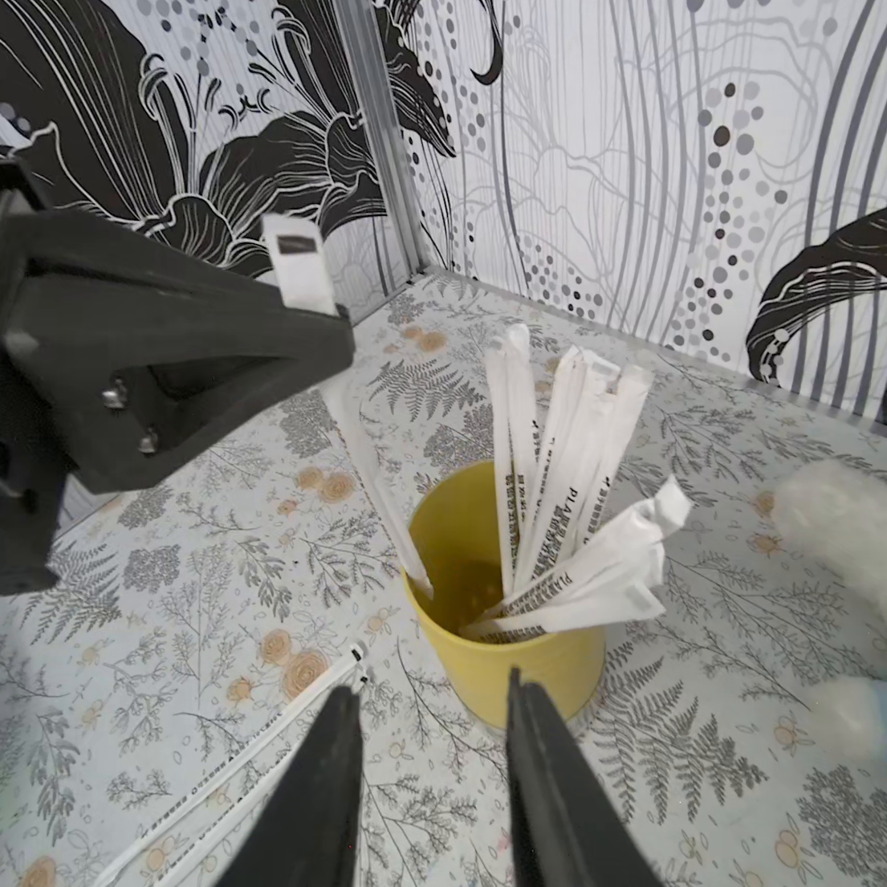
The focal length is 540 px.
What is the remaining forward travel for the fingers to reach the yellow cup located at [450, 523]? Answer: 22 cm
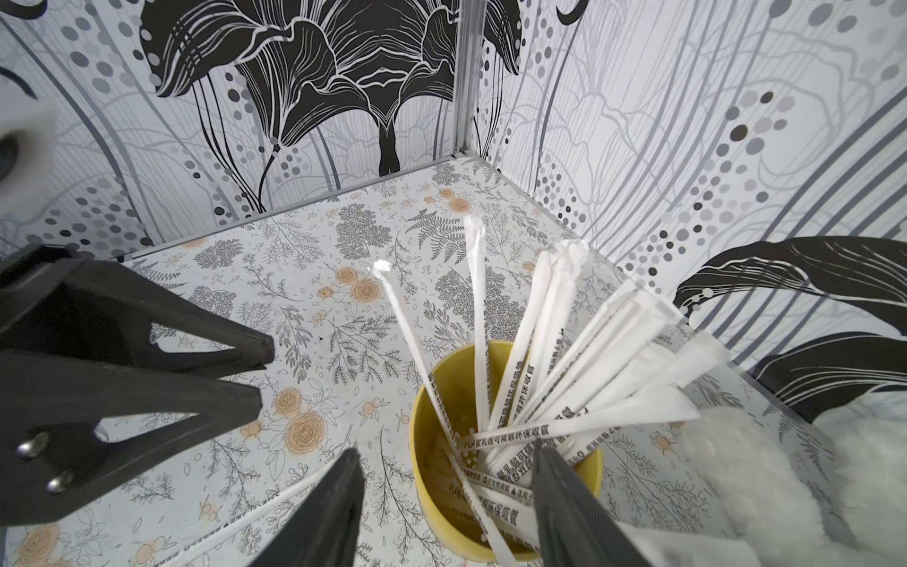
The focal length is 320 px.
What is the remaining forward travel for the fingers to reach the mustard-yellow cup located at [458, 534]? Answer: 3 cm
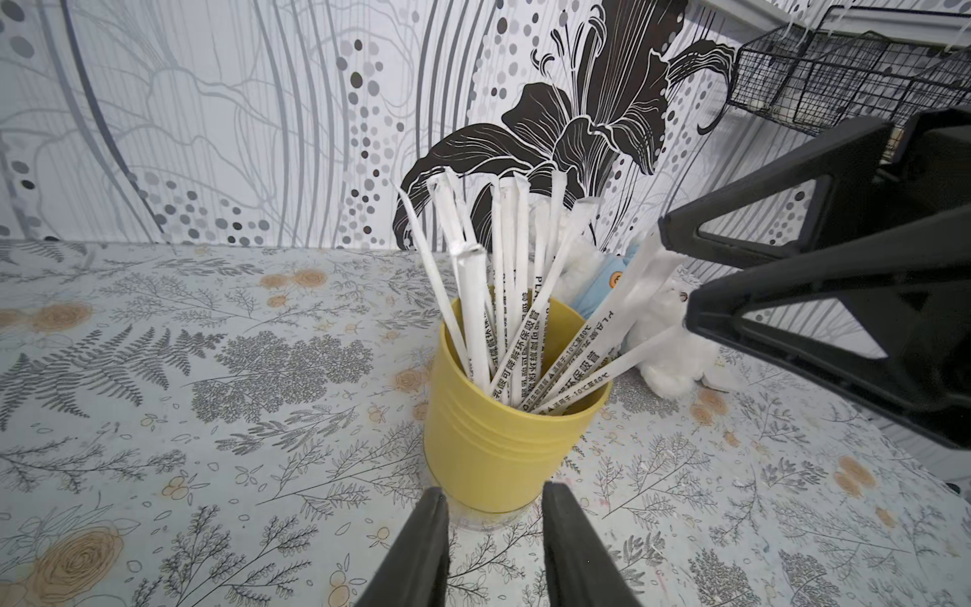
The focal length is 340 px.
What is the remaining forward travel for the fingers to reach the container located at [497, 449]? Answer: 8 cm
